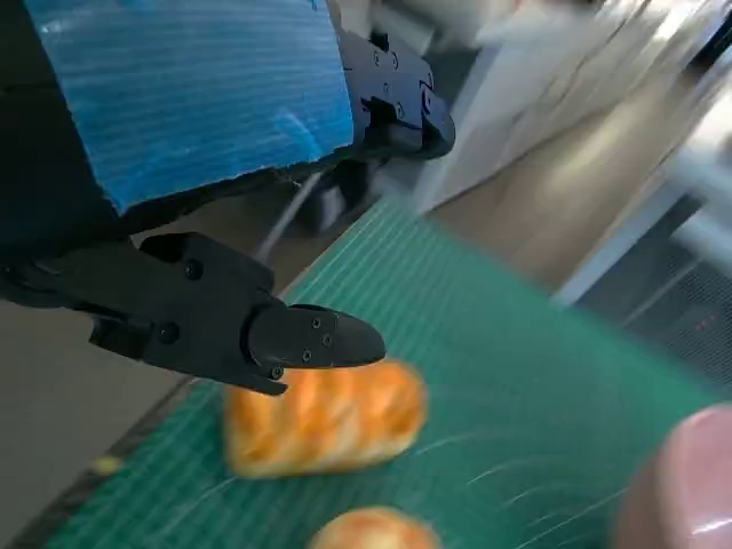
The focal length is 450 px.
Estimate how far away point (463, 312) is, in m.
0.38
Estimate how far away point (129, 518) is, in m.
0.21
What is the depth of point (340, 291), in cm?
34.5
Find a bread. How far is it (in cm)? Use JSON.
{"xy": [341, 418], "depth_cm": 22.5}
